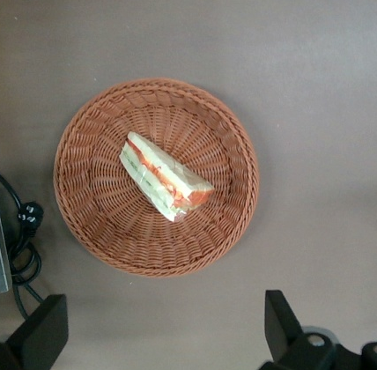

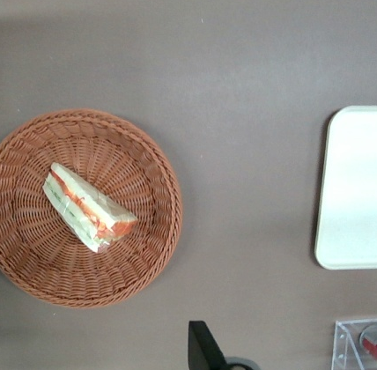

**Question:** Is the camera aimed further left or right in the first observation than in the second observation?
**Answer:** left

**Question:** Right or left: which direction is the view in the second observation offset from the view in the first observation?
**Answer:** right

